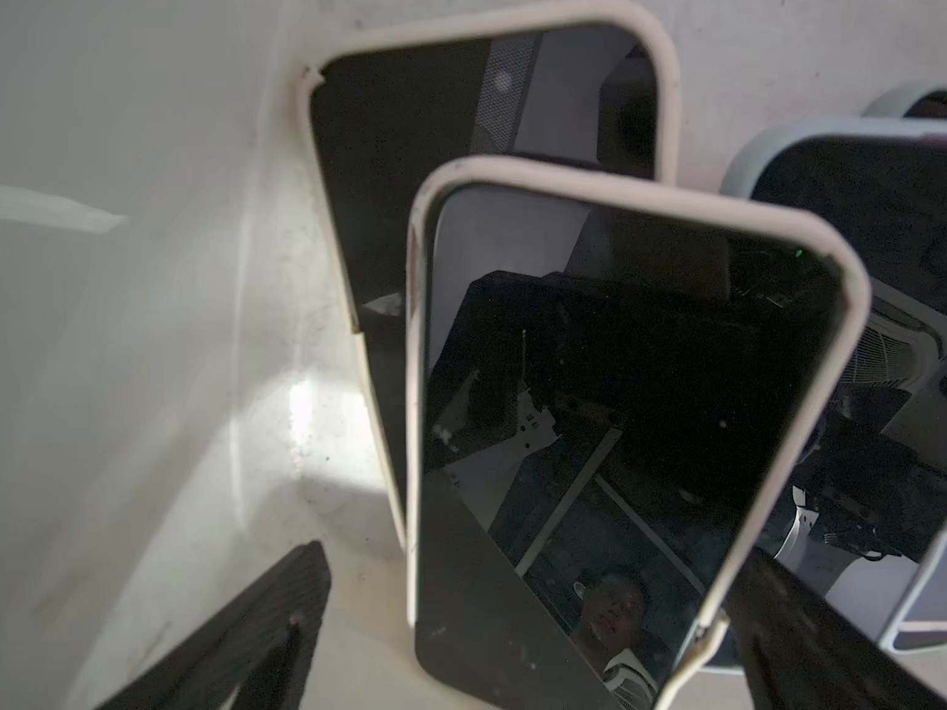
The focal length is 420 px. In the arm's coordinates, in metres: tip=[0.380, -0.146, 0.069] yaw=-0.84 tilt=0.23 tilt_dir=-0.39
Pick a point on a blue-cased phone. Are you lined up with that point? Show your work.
Blue-cased phone: pixel (946, 275)
Spot straight below the gripper: (526, 534)
Offset right in the picture ≈ 0.079 m
Offset up in the picture ≈ 0.063 m
Picture right, in the arm's axes = (cos(yaw), sin(yaw)) = (cos(-0.84), sin(-0.84)) = (0.667, -0.745)
Picture up, in the arm's axes = (-sin(yaw), cos(yaw)) = (0.745, 0.667)
Move = offset right * picture right + offset up * picture up = 0.079 * (0.667, -0.745) + 0.063 * (0.745, 0.667) = (0.100, -0.017) m
Target = tip + move = (0.380, -0.146) + (0.100, -0.017) = (0.480, -0.163) m
Distance to move = sqrt(0.100^2 + (-0.017)^2) = 0.101 m
Lined up (within 0.02 m)? 0.101 >= 0.02, so no
